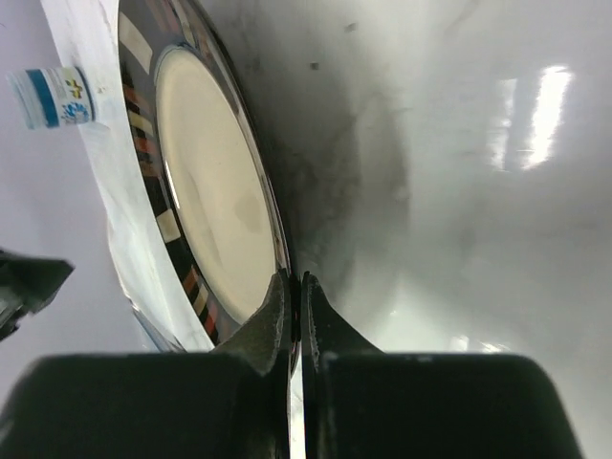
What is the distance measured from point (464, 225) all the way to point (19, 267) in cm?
37.8

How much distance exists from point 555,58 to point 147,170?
26.3 centimetres

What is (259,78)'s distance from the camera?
0.173 metres

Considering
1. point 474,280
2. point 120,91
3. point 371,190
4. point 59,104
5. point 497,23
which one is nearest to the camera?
point 497,23

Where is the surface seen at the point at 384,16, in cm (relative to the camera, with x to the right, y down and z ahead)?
(2.5, -6.6, 11.4)

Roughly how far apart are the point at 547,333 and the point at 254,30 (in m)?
0.160

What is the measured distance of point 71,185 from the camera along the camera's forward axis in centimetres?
60.5

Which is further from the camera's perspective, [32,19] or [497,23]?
[32,19]

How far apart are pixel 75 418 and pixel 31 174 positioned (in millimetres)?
672

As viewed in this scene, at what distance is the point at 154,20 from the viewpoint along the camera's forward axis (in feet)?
0.637

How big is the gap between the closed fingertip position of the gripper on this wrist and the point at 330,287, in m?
0.040

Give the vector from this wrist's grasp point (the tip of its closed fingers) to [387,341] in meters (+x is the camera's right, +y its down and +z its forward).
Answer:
(0.039, 0.029, 0.016)

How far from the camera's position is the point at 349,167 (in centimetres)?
14.8

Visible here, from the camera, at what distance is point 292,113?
16.3cm

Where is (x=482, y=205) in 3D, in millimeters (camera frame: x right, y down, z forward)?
(53, -8, 110)

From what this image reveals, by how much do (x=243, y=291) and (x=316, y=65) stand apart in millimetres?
147

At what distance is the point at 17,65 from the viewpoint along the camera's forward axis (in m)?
0.513

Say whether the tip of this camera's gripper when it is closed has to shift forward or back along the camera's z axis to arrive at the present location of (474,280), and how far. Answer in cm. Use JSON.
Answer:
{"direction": "back", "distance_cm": 2.8}

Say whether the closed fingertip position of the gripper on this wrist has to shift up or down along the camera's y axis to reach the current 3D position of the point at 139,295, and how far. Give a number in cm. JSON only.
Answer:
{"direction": "down", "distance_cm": 8.9}

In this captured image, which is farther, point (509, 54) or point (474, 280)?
point (474, 280)

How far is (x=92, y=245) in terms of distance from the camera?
0.657m

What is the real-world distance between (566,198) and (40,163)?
2.214 ft

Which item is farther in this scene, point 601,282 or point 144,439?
point 601,282

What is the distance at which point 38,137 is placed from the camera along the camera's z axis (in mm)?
555

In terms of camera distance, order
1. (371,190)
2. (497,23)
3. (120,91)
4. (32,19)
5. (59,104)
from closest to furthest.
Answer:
(497,23), (371,190), (120,91), (59,104), (32,19)

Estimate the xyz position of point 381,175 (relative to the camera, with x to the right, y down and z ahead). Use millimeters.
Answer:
(28, -20, 136)

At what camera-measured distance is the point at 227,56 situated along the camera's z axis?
0.607 feet
